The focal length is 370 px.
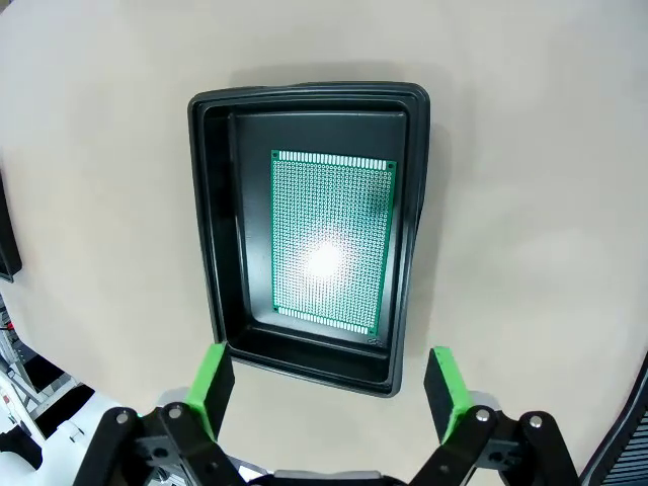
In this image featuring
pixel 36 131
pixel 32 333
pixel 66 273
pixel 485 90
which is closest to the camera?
pixel 485 90

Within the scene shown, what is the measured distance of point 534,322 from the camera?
20.8 cm

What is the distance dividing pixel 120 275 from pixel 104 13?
0.836 feet

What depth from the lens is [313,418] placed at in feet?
1.00

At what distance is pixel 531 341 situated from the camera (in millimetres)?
212

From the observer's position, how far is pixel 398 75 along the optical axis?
0.606 ft

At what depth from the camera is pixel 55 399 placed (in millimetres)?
1508

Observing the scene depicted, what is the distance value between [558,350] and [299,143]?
0.733 ft

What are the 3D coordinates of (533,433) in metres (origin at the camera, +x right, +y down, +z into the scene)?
(0.058, 0.050, 0.080)

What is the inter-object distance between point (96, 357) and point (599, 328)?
0.56 m

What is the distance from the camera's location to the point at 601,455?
0.22 metres

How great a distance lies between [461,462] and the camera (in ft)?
0.24

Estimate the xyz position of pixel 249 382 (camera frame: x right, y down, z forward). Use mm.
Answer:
(-68, 119, 314)

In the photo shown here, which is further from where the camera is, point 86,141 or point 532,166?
point 86,141

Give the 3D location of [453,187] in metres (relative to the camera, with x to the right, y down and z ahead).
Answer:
(0.075, -0.037, 0.198)

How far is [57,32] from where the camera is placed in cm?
25.0

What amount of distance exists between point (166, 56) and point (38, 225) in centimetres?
30.4

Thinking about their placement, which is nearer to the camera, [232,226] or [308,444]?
[232,226]

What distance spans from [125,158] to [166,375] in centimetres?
23.4

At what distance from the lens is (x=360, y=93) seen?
0.552ft

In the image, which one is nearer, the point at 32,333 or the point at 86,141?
the point at 86,141

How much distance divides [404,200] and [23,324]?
0.70 metres

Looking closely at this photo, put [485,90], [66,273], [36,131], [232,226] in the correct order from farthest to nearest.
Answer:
[66,273] → [36,131] → [232,226] → [485,90]
